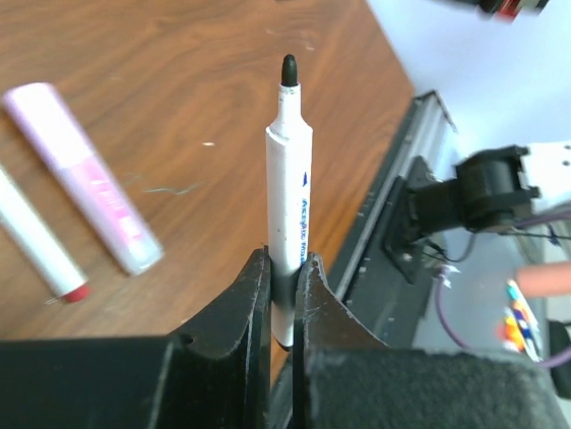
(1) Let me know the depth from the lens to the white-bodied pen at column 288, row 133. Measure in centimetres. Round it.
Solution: 10 centimetres.
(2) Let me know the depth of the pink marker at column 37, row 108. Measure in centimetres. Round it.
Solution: 21 centimetres.
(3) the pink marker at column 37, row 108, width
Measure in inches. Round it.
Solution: 1 inch.
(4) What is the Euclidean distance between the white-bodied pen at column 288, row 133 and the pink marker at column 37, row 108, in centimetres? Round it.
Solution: 17 centimetres.
